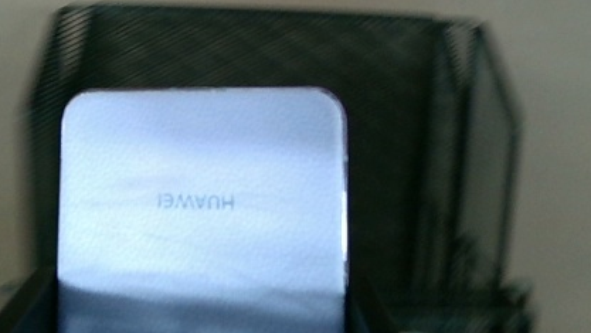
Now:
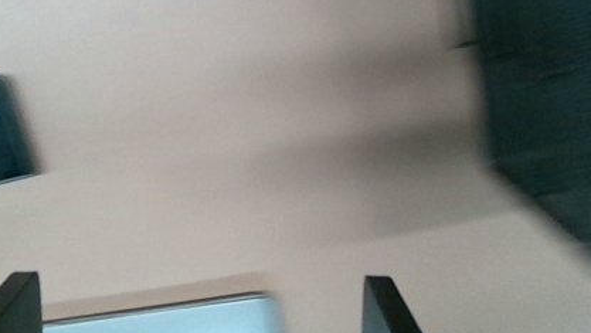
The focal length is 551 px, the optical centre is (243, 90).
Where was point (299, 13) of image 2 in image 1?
out of view
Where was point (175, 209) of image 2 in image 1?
out of view
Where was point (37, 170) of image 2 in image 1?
out of view
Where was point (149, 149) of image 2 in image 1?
out of view
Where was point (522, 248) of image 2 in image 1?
out of view
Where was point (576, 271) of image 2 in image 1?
out of view
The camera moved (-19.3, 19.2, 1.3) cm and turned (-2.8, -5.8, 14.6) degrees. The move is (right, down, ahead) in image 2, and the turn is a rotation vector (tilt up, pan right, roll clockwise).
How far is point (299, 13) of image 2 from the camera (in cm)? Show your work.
In image 1: out of view, so can't triangulate
Depth ~ 40.9 cm
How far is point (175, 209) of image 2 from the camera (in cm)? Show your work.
In image 1: out of view, so can't triangulate
Depth ~ 44.2 cm
